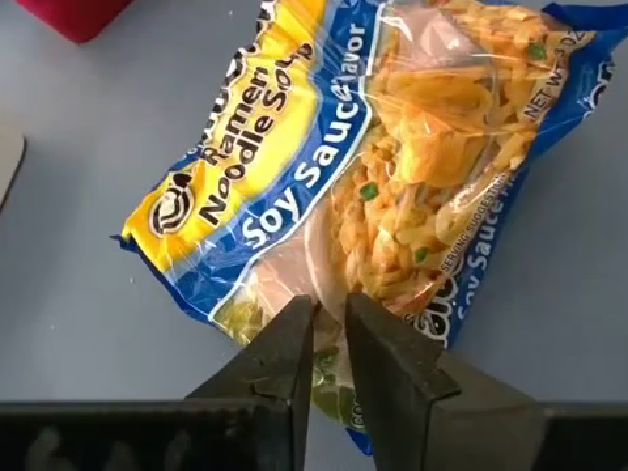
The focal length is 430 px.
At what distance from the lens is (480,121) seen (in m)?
0.101

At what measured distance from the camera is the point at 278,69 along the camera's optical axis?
0.416 feet

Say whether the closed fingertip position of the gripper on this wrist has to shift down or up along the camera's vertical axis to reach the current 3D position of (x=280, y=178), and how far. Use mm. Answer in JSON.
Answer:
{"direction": "up", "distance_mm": 36}

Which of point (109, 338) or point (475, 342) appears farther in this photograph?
point (109, 338)

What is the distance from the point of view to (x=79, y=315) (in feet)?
0.540

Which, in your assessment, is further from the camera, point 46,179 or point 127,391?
point 46,179

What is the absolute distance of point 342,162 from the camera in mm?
108

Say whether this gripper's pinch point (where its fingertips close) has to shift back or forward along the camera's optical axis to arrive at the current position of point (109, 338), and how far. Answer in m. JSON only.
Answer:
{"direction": "forward", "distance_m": 0.045}

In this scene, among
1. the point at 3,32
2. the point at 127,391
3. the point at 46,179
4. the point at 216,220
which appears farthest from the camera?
the point at 3,32

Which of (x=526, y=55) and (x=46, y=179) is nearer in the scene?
(x=526, y=55)

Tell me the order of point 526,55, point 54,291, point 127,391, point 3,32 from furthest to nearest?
point 3,32 → point 54,291 → point 127,391 → point 526,55

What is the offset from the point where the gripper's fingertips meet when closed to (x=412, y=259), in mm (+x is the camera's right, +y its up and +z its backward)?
(18, 14, 10)

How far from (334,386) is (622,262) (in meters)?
0.075

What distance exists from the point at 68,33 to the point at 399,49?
22.3 cm

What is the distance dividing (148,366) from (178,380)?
0.014 m

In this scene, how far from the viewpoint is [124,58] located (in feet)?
0.720

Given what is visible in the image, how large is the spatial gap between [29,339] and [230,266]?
0.116 m

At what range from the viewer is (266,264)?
0.365 feet

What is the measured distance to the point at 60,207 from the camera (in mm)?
195

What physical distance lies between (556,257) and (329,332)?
0.201 feet

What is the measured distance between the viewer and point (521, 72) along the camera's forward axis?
0.334 feet

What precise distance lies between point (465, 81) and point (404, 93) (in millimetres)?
14

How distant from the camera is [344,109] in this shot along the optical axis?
112mm

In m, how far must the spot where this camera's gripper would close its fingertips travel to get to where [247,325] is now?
0.023

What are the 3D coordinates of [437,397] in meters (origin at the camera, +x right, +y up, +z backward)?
(0.017, -0.023, -0.060)

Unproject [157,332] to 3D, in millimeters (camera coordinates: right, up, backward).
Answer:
(-56, -35, -148)

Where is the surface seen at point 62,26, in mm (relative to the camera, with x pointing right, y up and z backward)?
(-148, 123, -241)
